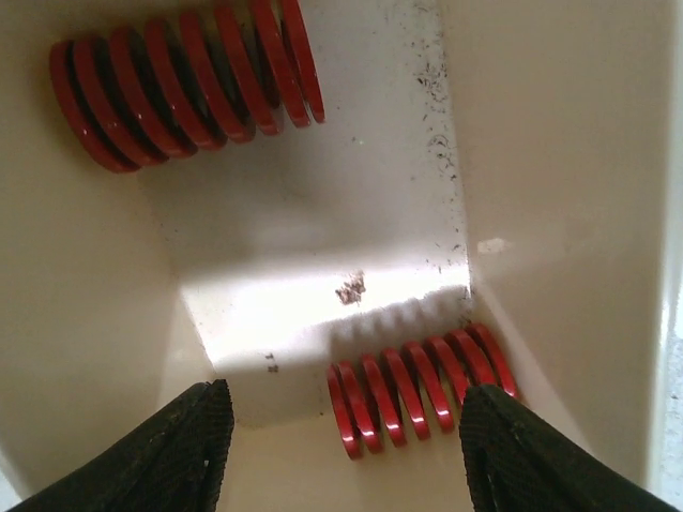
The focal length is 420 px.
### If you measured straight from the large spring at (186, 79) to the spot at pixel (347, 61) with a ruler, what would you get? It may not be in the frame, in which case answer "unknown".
4.3 centimeters.

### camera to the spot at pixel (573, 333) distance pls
8.7 centimeters.

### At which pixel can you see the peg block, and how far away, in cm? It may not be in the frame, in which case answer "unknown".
unknown

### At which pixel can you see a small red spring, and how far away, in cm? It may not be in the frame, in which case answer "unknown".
(416, 390), 12.2 centimeters

